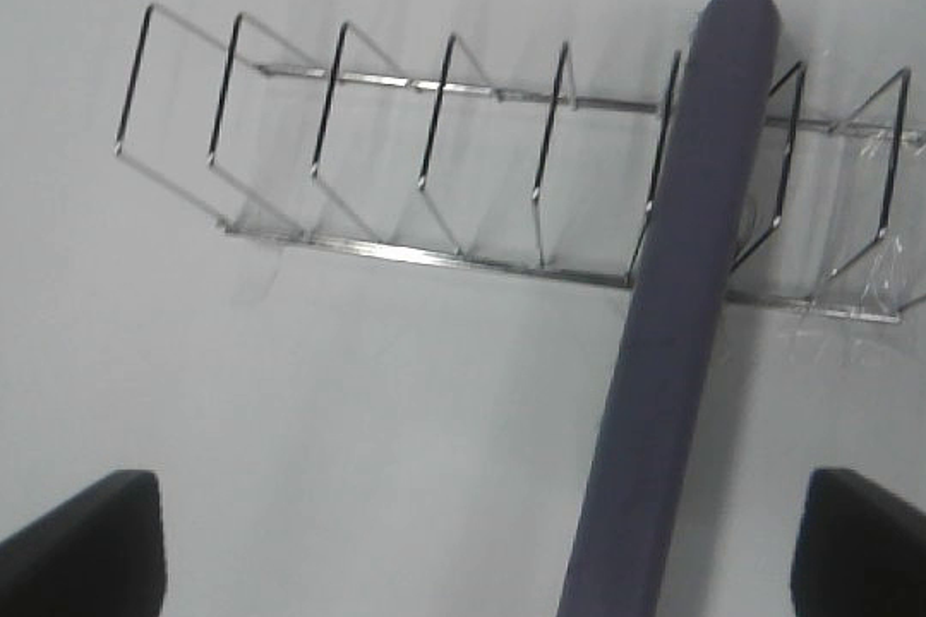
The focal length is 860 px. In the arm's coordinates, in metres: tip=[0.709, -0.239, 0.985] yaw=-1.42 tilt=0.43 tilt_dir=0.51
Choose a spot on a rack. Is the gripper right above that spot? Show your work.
Rack: at (794, 122)
Going straight down, the gripper lands at: (558, 399)
Gap right in the picture: about 0.101 m
Gap up in the picture: about 0.120 m
Picture right, in the arm's axes = (cos(yaw), sin(yaw)) = (cos(-1.42), sin(-1.42)) = (0.150, -0.989)
Picture up, in the arm's axes = (-sin(yaw), cos(yaw)) = (0.989, 0.150)
Move = gap right * picture right + gap up * picture up = 0.101 * (0.150, -0.989) + 0.120 * (0.989, 0.150) = (0.134, -0.082) m
Goal = tip + move = (0.709, -0.239) + (0.134, -0.082) = (0.843, -0.321) m
Distance to move = sqrt(0.134^2 + (-0.082)^2) = 0.157 m
Lined up (within 0.02 m)? 0.157 >= 0.02, so no
